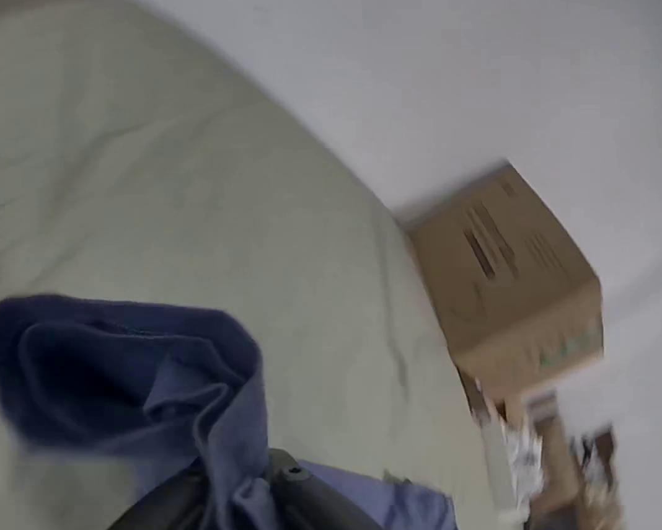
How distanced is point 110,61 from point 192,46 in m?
0.42

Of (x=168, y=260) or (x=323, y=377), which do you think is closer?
(x=168, y=260)

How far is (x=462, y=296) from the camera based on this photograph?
108.1cm

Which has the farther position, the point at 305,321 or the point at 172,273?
the point at 305,321

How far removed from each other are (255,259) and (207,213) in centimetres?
8.4

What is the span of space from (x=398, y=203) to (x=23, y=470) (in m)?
1.31

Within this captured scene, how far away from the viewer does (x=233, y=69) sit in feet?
2.94

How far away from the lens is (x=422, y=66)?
964 mm

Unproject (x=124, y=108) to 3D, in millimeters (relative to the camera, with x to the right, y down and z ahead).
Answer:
(-265, -226, 398)

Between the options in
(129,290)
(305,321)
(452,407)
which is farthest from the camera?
(452,407)

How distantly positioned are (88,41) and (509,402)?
1.65 metres

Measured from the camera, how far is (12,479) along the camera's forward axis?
0.12 meters

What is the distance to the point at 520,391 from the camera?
3.867ft

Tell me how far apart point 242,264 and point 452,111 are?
979 millimetres

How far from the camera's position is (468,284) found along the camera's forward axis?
109.0 centimetres

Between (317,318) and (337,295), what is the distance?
95 millimetres

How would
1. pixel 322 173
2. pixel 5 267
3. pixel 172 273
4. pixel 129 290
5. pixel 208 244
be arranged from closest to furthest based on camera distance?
pixel 5 267 → pixel 129 290 → pixel 172 273 → pixel 208 244 → pixel 322 173

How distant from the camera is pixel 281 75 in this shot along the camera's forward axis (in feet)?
3.08

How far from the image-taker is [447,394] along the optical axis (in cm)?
78.8

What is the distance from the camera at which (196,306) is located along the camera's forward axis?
31.7 cm

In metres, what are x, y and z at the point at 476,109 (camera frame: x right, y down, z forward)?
(0.503, -0.516, 1.074)

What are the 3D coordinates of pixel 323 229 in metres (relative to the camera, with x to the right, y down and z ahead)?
(-0.014, -0.069, 0.682)

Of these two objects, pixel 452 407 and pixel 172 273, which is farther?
pixel 452 407
